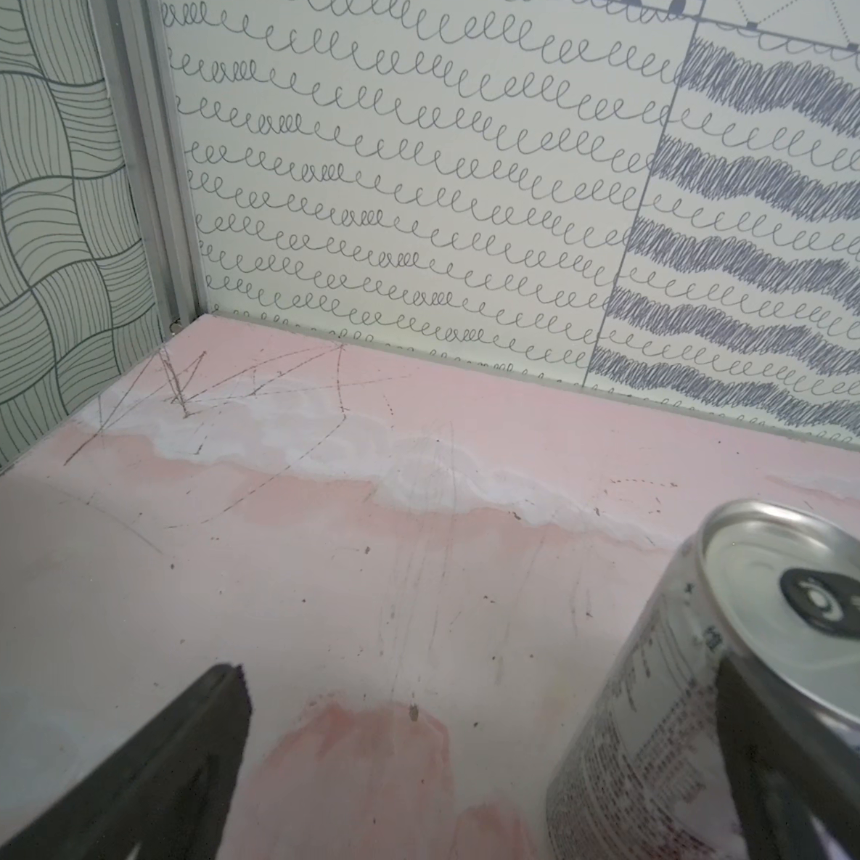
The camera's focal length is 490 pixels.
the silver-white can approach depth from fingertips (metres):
0.018
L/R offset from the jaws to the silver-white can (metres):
right: 0.066
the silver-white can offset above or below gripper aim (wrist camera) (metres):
up: 0.006
